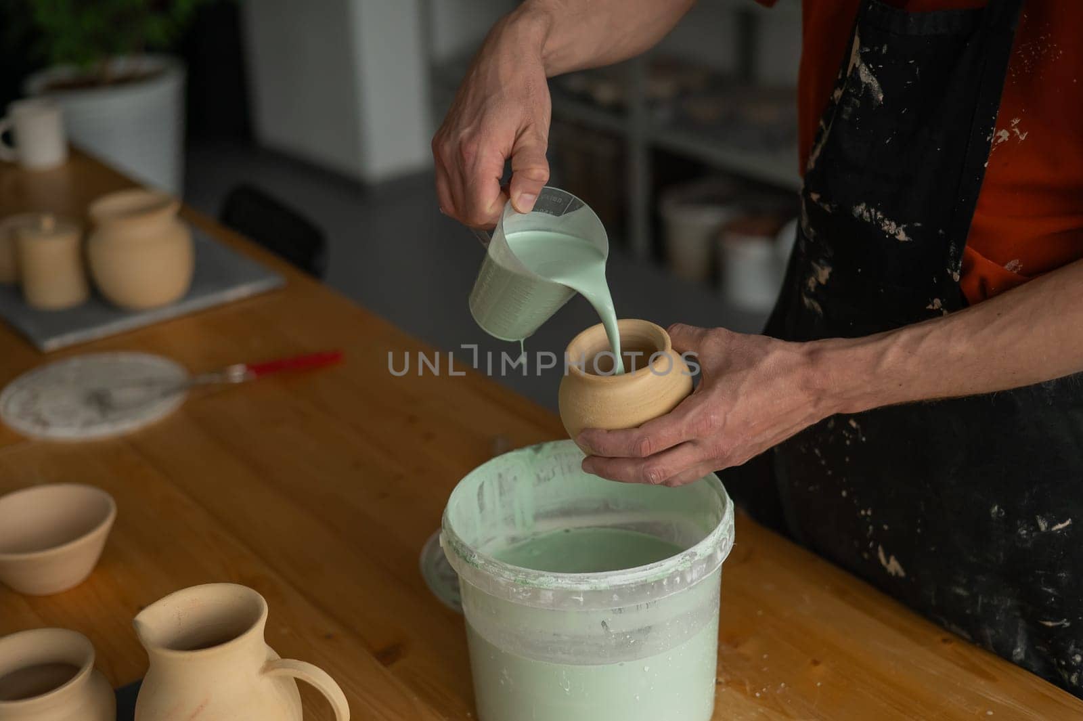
**Please work out how wide the plastic measuring cup at (512, 280) is. Use a full sentence.**
In reality, the plastic measuring cup at (512, 280) is 0.10 metres wide.

**Measure the red-handled tool at (225, 375) to the small clay jug at (220, 661), straight line. Use a full sentence.**
Going straight from the red-handled tool at (225, 375) to the small clay jug at (220, 661) covers 0.50 metres.

**Wider than 0.1 metres? I mean the white plant pot at (127, 118). Yes or no?**
yes

**The red-handled tool at (225, 375), length end to end? Use a full sentence.**
The real-world length of the red-handled tool at (225, 375) comes to approximately 0.21 metres.

**What distance is the white plant pot at (127, 118) from the camera at? Use a full sentence.**
The white plant pot at (127, 118) has a depth from the camera of 2.82 metres.

**How long is the small clay jug at (220, 661)? Use a full sentence.**
Judging from the image, the small clay jug at (220, 661) is about 0.13 metres long.

